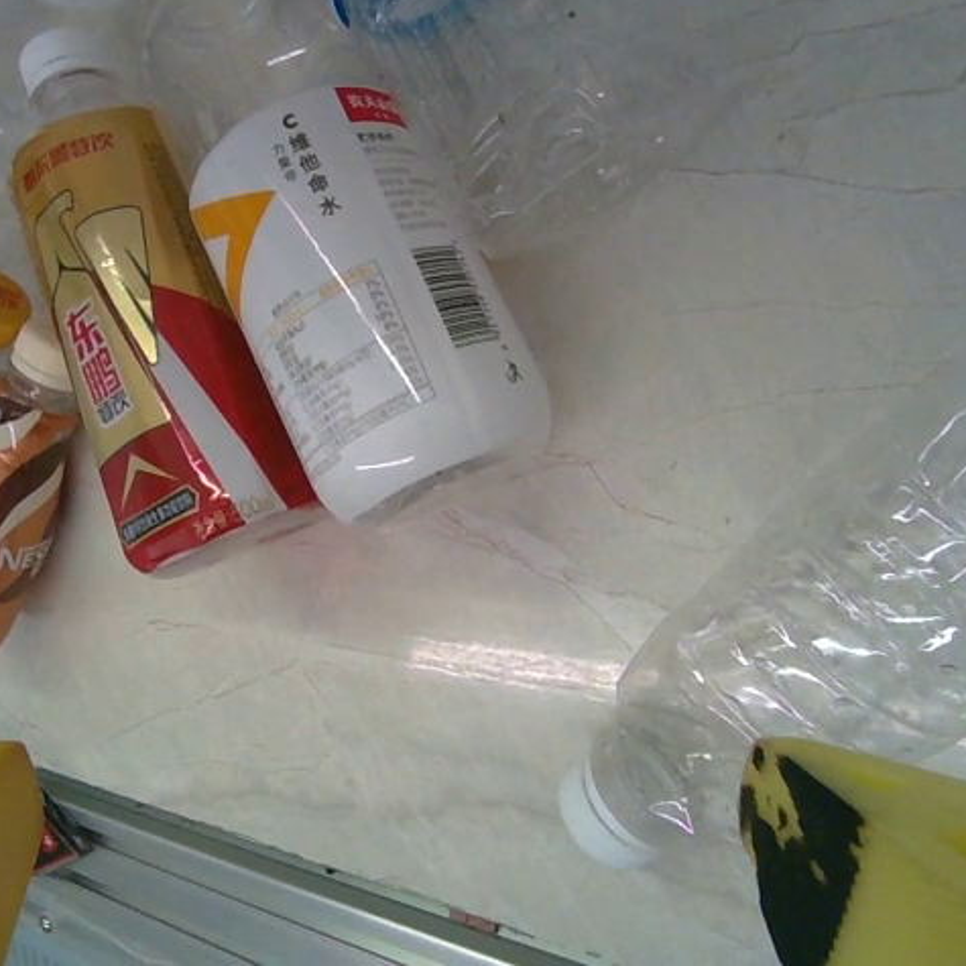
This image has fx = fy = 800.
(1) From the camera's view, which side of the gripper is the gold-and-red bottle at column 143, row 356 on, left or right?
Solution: left
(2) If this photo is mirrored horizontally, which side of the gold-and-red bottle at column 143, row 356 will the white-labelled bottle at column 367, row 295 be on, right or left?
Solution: left
